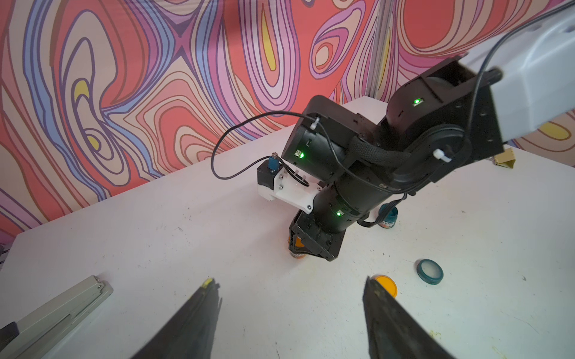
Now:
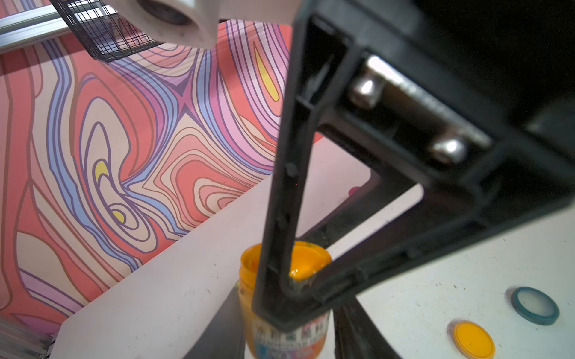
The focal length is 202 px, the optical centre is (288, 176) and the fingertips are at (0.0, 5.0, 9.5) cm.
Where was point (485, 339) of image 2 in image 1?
[394, 287]
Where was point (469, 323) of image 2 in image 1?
[386, 277]
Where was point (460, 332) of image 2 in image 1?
[380, 281]
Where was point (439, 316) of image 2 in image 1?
[367, 271]
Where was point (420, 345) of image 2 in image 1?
[348, 287]
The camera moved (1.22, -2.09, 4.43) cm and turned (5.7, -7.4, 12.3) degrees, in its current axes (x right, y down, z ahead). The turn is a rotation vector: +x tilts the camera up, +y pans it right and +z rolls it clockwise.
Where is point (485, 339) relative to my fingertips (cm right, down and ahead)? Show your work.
Match in image 1: (394, 287)
Lens distortion: small
Corrected for the turn = (394, 287) rotated by (-5.7, 7.4, -12.3) degrees = (466, 294)
Shift in y = 294 - 339 = -45 px
Pixels from centre = 294 - 176 = 118 px
Depth = (focal length * move down - pixels from centre * move ahead) / shift = (202 * (-2.09) - 118 * 4.43) / (-45) = (-422.18 - 522.74) / (-45) = -944.92 / (-45) = 21.0 cm
Right of the camera ~ 20.5 cm
Down from the camera ~ 16.0 cm
Offset = (right, down, depth) - fingertips = (20.5, 16.0, 21.0) - (0.0, 5.0, 9.5) = (20.5, 11.0, 11.5) cm
Is that point where the fingertips would close? no
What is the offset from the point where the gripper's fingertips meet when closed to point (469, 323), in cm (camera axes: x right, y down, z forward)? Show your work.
Match in image 1: (386, 277)
Lens distortion: small
Corrected for the turn = (386, 277) rotated by (-5.7, 7.4, -12.3) degrees = (452, 283)
Shift in y = 283 - 323 = -40 px
Pixels from centre = 283 - 176 = 107 px
Depth = (focal length * move down - pixels from centre * move ahead) / shift = (202 * (-2.09) - 107 * 4.43) / (-40) = (-422.18 - 474.01) / (-40) = -896.19 / (-40) = 22.4 cm
Right of the camera ~ 20.2 cm
Down from the camera ~ 15.4 cm
Offset = (right, down, depth) - fingertips = (20.2, 15.4, 22.4) - (0.0, 5.0, 9.5) = (20.2, 10.4, 12.9) cm
Is that point where the fingertips would close? no
